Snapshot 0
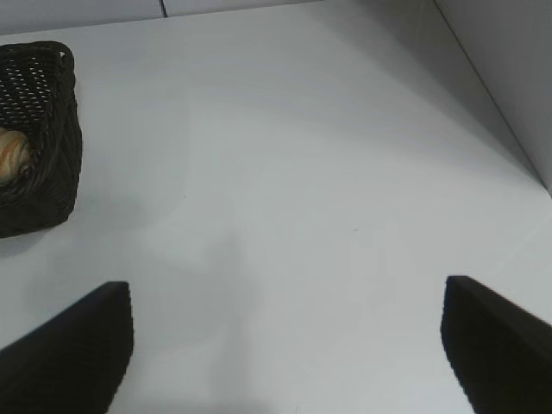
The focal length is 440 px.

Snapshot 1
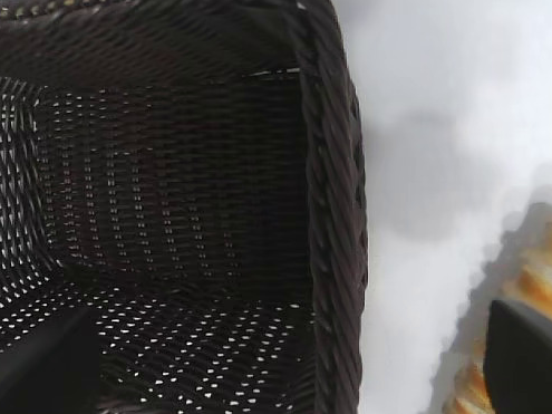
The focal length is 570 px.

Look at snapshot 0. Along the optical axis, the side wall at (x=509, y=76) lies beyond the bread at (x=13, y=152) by 0.067 metres.
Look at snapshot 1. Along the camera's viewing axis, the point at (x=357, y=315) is 0.215 metres out.
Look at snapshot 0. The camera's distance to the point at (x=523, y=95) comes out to 0.470 metres.
